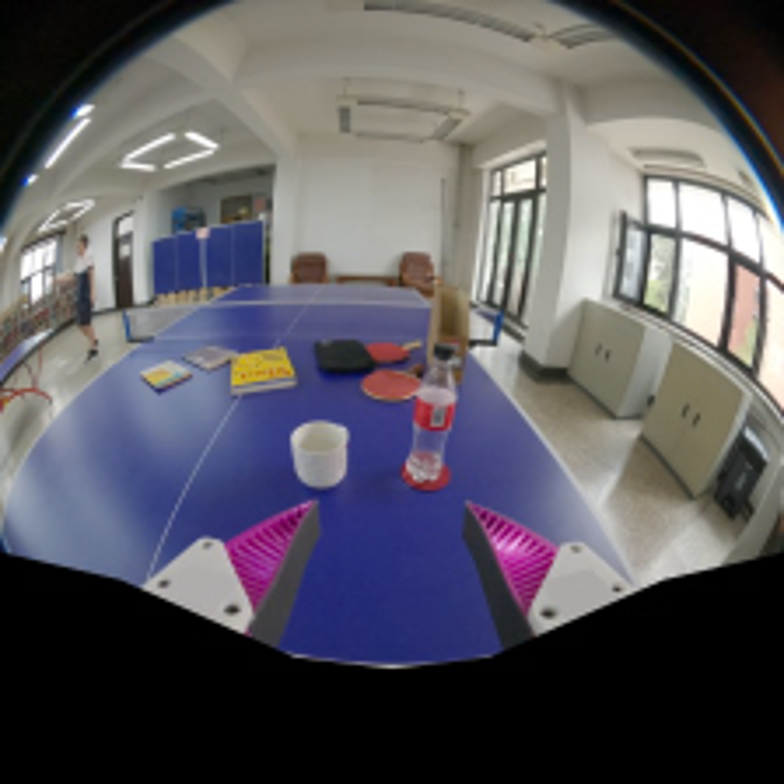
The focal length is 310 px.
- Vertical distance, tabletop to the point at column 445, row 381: 19.7 cm.
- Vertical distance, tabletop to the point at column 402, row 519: 0.0 cm.
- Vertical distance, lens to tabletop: 39.1 cm.
